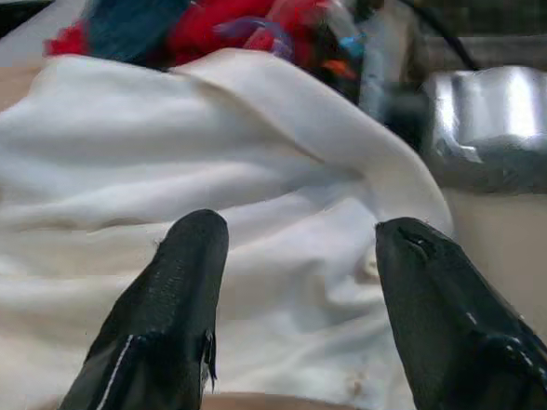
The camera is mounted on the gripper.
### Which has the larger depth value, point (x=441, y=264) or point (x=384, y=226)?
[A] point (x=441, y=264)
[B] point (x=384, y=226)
[B]

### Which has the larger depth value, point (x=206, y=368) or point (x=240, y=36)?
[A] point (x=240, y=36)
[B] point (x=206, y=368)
[A]

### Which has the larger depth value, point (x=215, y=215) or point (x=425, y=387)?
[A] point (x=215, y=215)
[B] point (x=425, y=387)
[A]

